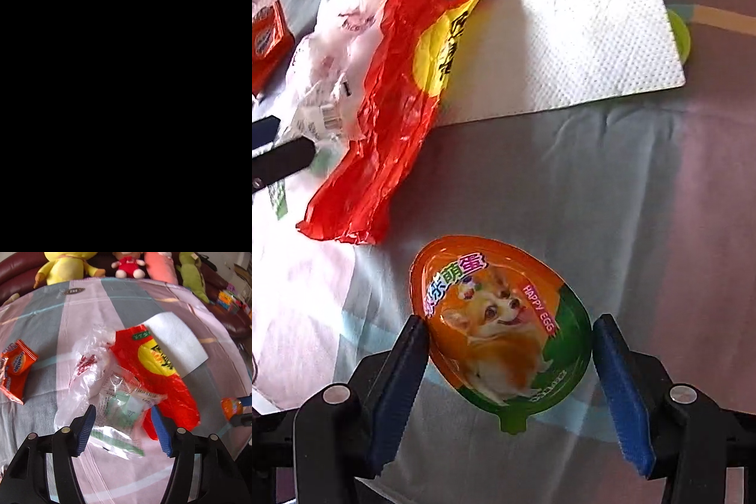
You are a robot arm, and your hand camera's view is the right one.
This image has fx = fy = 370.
need width of the orange egg-shaped toy capsule at pixel column 502, row 326
(A) 12 centimetres
(B) 7 centimetres
(B)
Guess how far the orange egg-shaped toy capsule at pixel column 502, row 326 is from the lens.
(A) 40 centimetres
(B) 80 centimetres
(C) 20 centimetres
(D) 10 centimetres
(D)
